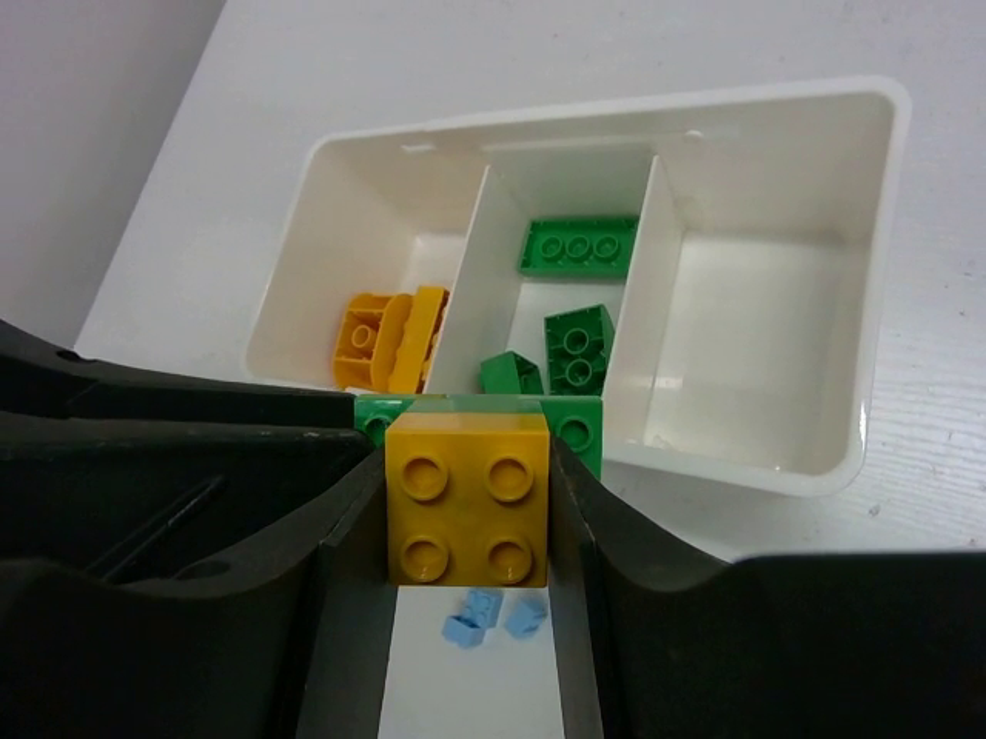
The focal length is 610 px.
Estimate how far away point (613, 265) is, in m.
0.315
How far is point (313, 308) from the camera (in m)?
0.340
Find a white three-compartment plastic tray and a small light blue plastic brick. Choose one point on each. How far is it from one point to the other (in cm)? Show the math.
White three-compartment plastic tray: pixel (761, 188), depth ≈ 25.9 cm
Small light blue plastic brick: pixel (529, 615), depth ≈ 29.0 cm
Gap across the image ≈ 21.8 cm
Depth gap = 29.0 - 25.9 = 3.1 cm
Straight-line distance = sqrt(gap across the image^2 + depth gap^2) = sqrt(21.8^2 + 3.1^2) = 22.0 cm
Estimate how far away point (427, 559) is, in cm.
11.6
